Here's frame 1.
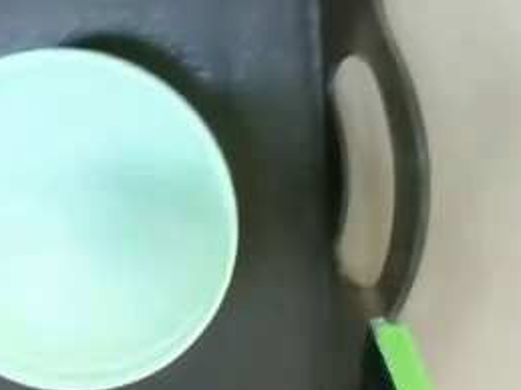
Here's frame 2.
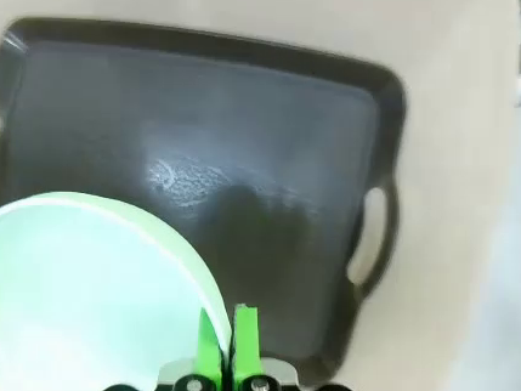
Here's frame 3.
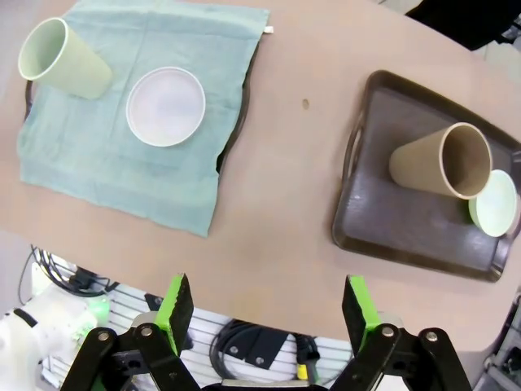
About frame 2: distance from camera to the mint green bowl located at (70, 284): 15.5 cm
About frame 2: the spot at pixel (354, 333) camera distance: 39.4 cm
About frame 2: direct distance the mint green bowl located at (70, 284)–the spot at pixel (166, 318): 3.9 cm
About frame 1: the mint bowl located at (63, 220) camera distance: 23.9 cm
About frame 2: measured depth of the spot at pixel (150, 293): 15.1 cm
